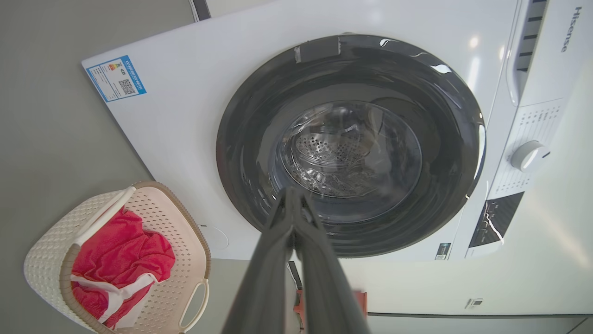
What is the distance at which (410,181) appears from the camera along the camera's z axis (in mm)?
487

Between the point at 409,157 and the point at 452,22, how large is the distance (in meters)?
0.233

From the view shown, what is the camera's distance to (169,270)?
0.569 meters

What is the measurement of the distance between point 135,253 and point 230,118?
376 millimetres

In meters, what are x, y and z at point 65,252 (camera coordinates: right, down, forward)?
(-0.366, 0.123, 0.345)

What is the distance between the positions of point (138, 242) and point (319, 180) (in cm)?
45.3

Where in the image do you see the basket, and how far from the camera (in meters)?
(176,232), 0.564 meters

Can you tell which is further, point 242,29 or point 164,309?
point 164,309

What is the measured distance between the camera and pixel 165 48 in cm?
37.6

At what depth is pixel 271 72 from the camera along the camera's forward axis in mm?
365

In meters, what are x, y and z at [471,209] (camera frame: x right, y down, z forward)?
(0.424, 0.083, 0.537)

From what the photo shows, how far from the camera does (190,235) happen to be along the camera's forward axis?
0.578 meters

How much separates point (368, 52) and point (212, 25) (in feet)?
0.792

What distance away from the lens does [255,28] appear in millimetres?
345

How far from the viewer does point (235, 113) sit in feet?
1.367

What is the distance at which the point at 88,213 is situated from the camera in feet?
1.312

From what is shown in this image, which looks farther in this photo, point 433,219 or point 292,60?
point 433,219
